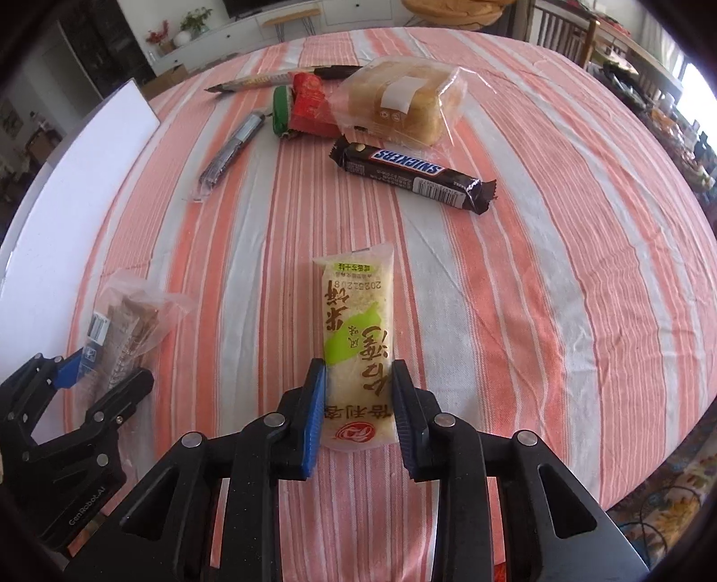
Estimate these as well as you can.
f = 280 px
(1) Quick one: depth of the point at 490,470, in metres? Format: JSON
Solution: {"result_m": 0.063}
(2) I need to know which of the point at 150,126 and the point at 250,136 is farther from the camera. Format: JSON
Solution: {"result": "point at 150,126"}
(3) Depth estimate for the point at 586,326, please. [metres] Format: JSON
Solution: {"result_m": 0.118}
(4) Depth estimate for the point at 495,286, please. [metres] Format: JSON
Solution: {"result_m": 0.136}
(5) Calculate the distance from the point at 495,286 to the point at 506,354. [metres] Format: JSON
Solution: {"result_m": 0.037}
(6) how far is it the point at 586,326 to the point at 150,126
[metres] Format: JSON
Solution: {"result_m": 0.526}
(7) How far into the scene is the point at 576,344, counting from the camera, in metres? Format: JSON
Solution: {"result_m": 0.116}
